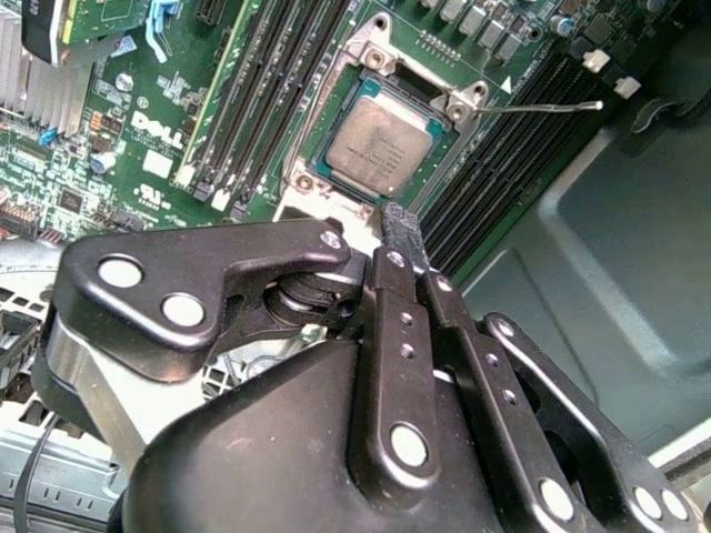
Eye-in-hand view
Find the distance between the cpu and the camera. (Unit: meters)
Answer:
0.216
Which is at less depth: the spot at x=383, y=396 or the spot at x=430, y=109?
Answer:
spot at x=383, y=396
